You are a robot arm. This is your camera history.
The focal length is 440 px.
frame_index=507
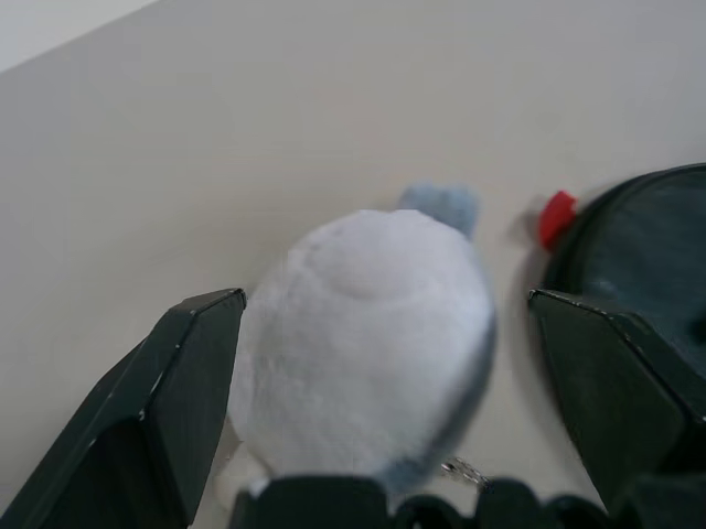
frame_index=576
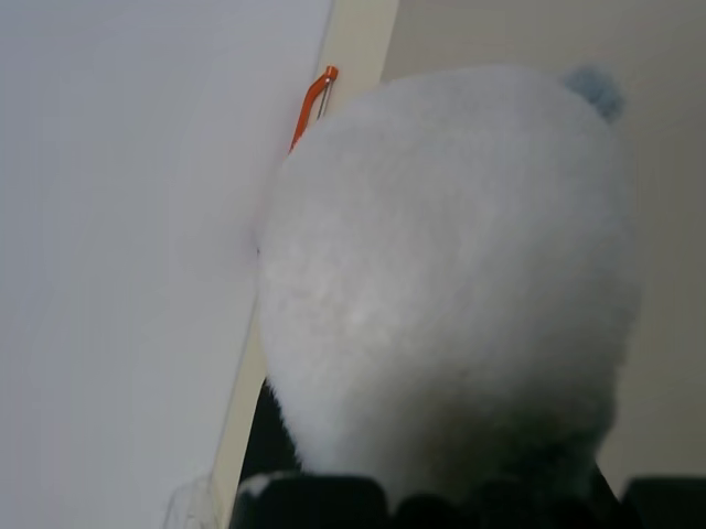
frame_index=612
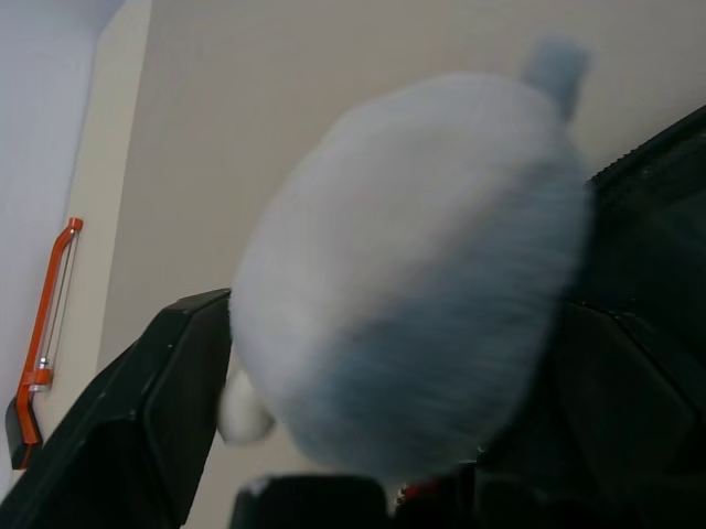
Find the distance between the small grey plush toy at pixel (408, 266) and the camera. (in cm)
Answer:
6.9
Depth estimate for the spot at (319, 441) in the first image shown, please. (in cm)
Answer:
10.3
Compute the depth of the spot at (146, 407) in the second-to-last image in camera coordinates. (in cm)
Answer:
52.1
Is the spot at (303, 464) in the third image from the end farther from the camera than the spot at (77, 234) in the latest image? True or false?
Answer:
False
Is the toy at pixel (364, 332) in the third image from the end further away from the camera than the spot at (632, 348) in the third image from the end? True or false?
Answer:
True
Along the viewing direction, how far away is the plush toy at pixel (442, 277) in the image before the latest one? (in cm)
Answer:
8.7
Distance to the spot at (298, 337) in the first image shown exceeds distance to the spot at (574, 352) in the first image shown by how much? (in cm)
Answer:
2.8
